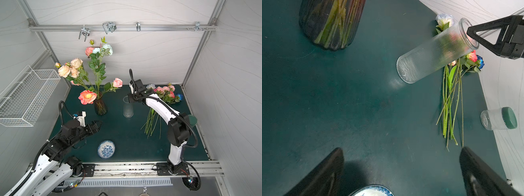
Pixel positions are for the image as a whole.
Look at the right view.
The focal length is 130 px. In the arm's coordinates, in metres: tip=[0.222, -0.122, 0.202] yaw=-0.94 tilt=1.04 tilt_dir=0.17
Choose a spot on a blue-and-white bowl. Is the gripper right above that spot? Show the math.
Blue-and-white bowl: at (371, 195)
Going straight down, the gripper lands at: (335, 149)
Error right in the image ≈ 0.063 m
Error up in the image ≈ -0.067 m
Image right, in the arm's axes = (cos(yaw), sin(yaw)) = (cos(-0.94), sin(-0.94)) = (0.590, -0.808)
Image up, in the arm's axes = (-sin(yaw), cos(yaw)) = (0.808, 0.590)
Move = error right × image right + error up × image up = 0.063 × (0.590, -0.808) + (-0.067) × (0.808, 0.590) = (-0.017, -0.090) m
Goal = tip + move = (0.222, -0.122) + (-0.017, -0.090) = (0.205, -0.212) m
Length of the move = √((-0.017)² + (-0.090)²) = 0.092 m
Lined up (within 0.02 m)? 0.092 ≥ 0.02, so no
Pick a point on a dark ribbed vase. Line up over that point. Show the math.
Dark ribbed vase: at (332, 7)
Going straight down, the gripper lands at: (335, 149)
Error right in the image ≈ -0.062 m
Error up in the image ≈ 0.193 m
Image right, in the arm's axes = (cos(yaw), sin(yaw)) = (cos(-0.94), sin(-0.94)) = (0.590, -0.808)
Image up, in the arm's axes = (-sin(yaw), cos(yaw)) = (0.808, 0.590)
Move = error right × image right + error up × image up = -0.062 × (0.590, -0.808) + 0.193 × (0.808, 0.590) = (0.119, 0.164) m
Goal = tip + move = (0.222, -0.122) + (0.119, 0.164) = (0.341, 0.042) m
Length of the move = √(0.119² + 0.164²) = 0.203 m
Lined up before moving (within 0.02 m)? 0.203 ≥ 0.02, so no
